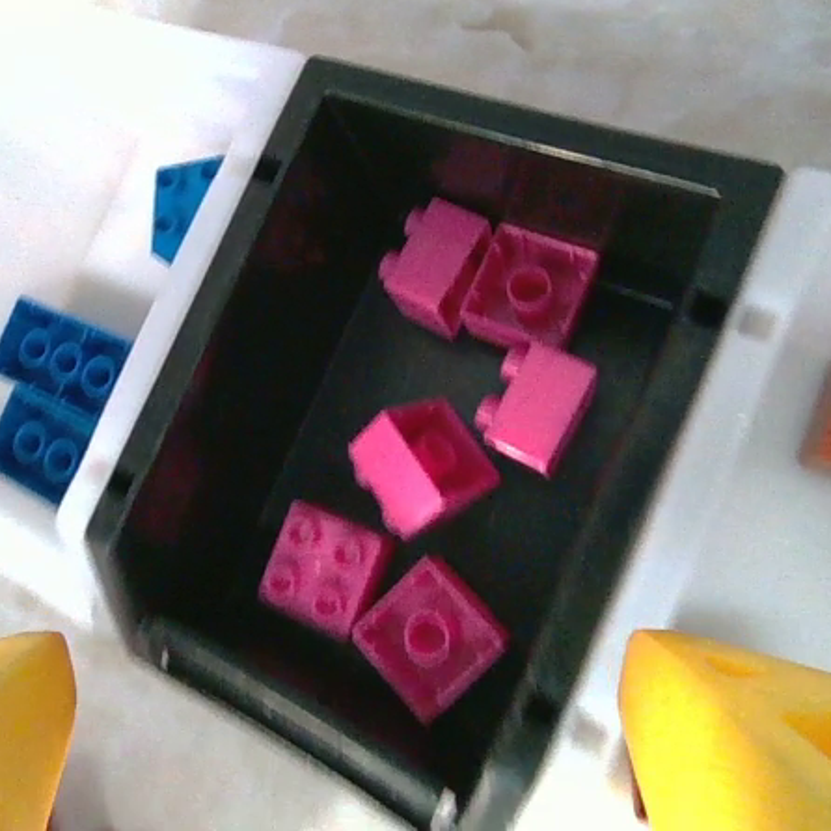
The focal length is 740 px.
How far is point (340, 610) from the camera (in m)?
0.22
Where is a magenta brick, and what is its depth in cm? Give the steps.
Position in the image: (427, 276)
Edge pixels: (401, 250), (471, 279)
Span in the image = √((471 - 401)² + (279 - 250)²) = 76 px
True span ≈ 2.3 cm
Distance = focal length · true span / span in the image = 740 · 2.3 / 76 = 22.4 cm
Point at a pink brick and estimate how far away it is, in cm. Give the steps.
Position in the image: (328, 561)
Edge pixels: (302, 620), (345, 519)
Span in the image = √((345 - 302)² + (620 - 519)²) = 110 px
True span ≈ 3.3 cm
Distance = focal length · true span / span in the image = 740 · 3.3 / 110 = 22.2 cm
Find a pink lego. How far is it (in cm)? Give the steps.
Position in the image: (427, 636)
Edge pixels: (388, 593), (470, 682)
Span in the image = √((470 - 388)² + (682 - 593)²) = 121 px
True span ≈ 3.3 cm
Distance = focal length · true span / span in the image = 740 · 3.3 / 121 = 20.2 cm
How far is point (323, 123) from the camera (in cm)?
19.5
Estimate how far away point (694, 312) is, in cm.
15.3
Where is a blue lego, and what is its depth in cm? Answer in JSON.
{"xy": [183, 183], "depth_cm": 24.4}
